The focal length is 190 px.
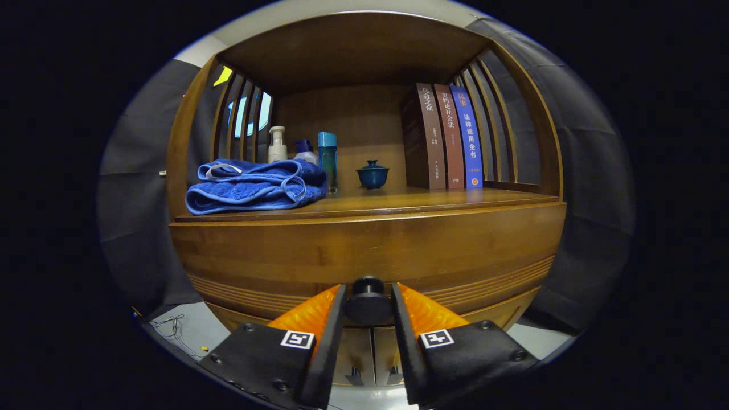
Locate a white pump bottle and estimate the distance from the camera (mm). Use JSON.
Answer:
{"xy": [277, 145], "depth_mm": 352}

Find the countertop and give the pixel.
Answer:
[433, 200]

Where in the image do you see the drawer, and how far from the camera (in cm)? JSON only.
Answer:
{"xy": [364, 256], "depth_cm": 14.5}

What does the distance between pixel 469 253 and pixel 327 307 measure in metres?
0.127

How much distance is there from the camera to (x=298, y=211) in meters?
0.163

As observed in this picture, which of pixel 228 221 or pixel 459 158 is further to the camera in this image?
pixel 459 158

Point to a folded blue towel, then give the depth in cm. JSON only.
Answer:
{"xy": [256, 185], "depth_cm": 17.9}

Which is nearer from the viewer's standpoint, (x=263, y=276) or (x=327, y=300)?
(x=327, y=300)

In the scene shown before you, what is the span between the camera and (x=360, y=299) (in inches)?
4.62

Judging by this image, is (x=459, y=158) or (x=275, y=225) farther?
(x=459, y=158)

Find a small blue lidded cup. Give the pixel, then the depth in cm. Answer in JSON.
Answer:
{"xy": [372, 175], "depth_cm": 38.2}

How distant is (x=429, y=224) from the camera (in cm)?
14.3

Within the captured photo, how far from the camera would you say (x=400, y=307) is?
0.338 feet

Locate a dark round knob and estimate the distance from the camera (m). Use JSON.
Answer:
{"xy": [367, 302], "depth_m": 0.117}

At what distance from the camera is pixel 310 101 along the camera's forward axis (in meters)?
0.440

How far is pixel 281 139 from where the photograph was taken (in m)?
0.358

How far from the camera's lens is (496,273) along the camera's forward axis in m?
0.151

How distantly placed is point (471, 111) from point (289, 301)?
474 millimetres

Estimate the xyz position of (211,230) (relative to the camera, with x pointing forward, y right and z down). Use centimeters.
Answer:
(13.5, -15.8, 2.1)

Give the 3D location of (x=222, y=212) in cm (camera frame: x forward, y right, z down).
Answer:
(17.2, -17.3, 0.0)

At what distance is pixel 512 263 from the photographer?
0.151 meters

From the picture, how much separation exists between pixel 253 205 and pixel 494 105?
47.8 centimetres

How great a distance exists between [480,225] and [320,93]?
0.569 m
